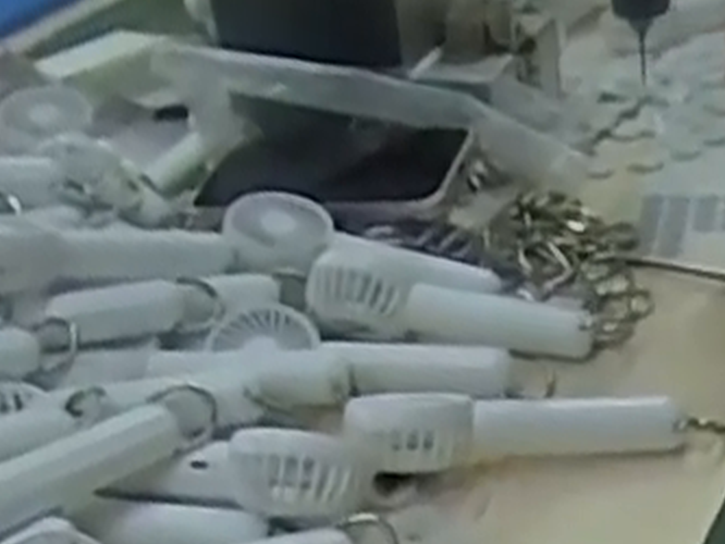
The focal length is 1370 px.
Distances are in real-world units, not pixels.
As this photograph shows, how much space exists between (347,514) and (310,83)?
0.343 meters

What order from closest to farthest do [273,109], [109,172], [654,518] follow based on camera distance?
[654,518]
[109,172]
[273,109]

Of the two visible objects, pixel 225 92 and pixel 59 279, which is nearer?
pixel 59 279

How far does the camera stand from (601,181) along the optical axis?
32.93 inches

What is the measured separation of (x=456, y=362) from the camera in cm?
65.7

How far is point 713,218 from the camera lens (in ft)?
2.573

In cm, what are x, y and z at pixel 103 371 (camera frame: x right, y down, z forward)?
(-11.7, 4.5, 62.8)

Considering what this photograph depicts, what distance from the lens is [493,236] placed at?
29.64 inches

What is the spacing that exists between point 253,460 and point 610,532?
0.496 ft

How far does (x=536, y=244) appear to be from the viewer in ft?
2.491

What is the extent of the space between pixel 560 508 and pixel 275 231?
23.1 centimetres

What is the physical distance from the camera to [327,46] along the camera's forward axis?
84.6 cm

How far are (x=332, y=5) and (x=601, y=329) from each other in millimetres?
265

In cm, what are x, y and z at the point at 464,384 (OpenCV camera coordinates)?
(4.9, 5.4, 65.8)

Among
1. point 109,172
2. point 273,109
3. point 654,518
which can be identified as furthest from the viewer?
point 273,109

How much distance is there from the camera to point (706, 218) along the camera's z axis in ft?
2.581

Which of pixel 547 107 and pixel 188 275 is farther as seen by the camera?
pixel 547 107

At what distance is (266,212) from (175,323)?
0.310ft

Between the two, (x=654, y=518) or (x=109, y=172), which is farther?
(x=109, y=172)

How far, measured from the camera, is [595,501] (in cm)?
57.9

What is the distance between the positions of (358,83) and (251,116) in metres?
0.079

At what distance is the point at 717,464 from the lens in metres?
0.579

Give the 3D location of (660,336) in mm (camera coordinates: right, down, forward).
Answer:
(150, 32, 680)
